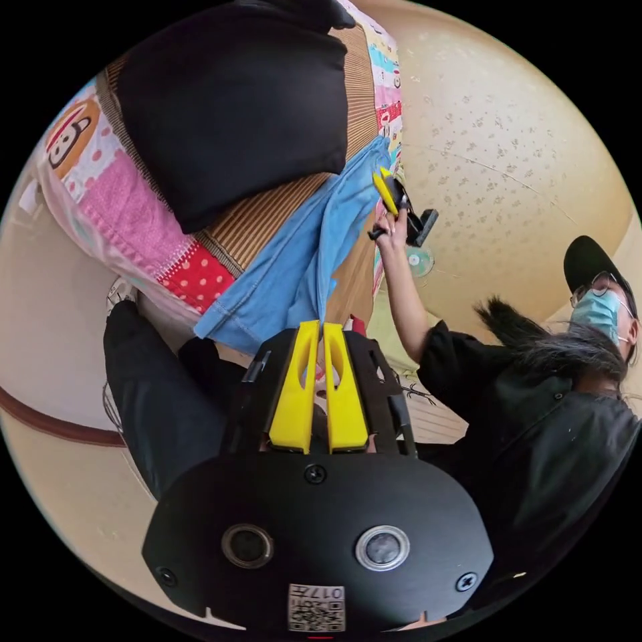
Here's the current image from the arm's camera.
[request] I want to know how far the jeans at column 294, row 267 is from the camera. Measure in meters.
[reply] approximately 0.360 m
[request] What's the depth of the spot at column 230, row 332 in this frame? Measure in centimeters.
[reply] approximately 28.9 cm
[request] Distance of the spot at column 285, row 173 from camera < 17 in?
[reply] yes
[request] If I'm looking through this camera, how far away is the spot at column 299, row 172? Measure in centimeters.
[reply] approximately 20.2 cm
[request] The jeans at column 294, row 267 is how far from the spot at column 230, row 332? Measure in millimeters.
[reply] approximately 173 mm
